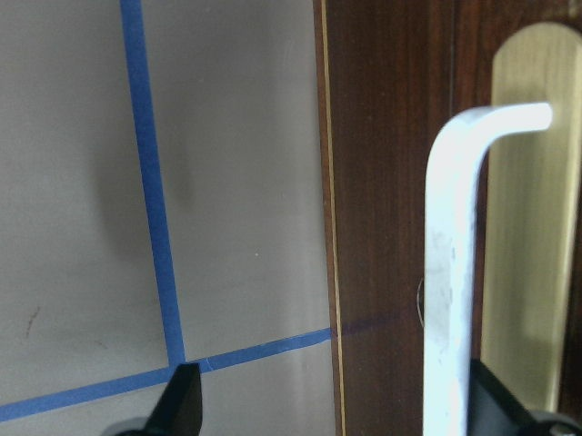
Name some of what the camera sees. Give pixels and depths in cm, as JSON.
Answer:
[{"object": "silver bar handle", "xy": [448, 273], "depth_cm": 11.5}]

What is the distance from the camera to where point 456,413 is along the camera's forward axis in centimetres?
12.5

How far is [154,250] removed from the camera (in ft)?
0.803

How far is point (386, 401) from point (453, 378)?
0.450 ft

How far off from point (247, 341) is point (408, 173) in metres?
0.157

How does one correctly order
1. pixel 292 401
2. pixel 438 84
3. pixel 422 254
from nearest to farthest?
pixel 438 84 → pixel 422 254 → pixel 292 401

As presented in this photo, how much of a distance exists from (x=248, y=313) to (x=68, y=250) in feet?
0.371

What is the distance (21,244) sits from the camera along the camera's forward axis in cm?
21.9

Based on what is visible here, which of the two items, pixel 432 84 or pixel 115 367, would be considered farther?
pixel 115 367

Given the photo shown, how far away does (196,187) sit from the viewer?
246 mm

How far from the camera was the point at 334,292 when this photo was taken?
28.5 cm

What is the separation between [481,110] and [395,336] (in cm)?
14.6

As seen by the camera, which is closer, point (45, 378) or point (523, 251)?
point (523, 251)

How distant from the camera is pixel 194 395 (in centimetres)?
13.6

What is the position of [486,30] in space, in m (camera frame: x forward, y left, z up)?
(0.140, -0.064, 0.063)

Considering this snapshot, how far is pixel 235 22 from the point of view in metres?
0.236

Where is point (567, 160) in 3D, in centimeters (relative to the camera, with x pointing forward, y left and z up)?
(11.2, -7.3, 1.6)

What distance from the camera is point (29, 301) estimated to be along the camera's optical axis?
226 millimetres
